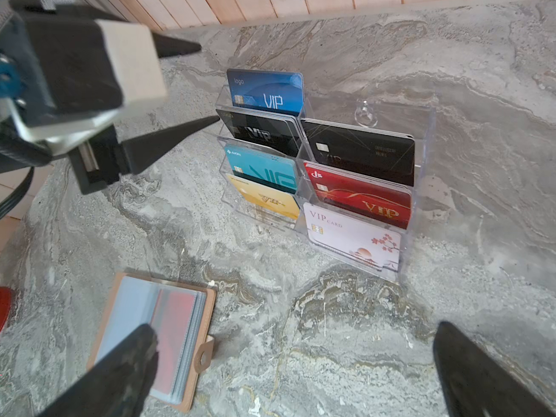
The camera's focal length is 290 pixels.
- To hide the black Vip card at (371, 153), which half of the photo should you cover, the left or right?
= right
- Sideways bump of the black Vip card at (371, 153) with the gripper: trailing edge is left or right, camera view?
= left
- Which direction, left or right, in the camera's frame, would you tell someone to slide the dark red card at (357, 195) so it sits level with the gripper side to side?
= left
